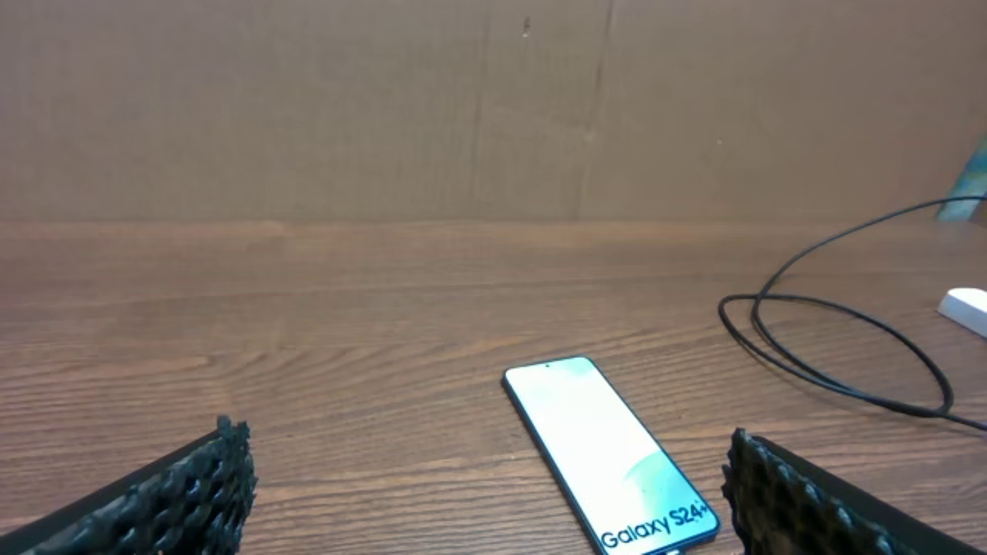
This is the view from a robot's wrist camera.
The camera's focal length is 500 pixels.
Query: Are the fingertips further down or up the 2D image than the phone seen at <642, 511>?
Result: up
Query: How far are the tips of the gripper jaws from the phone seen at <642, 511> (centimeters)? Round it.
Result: 23
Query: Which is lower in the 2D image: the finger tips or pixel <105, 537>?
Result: pixel <105, 537>
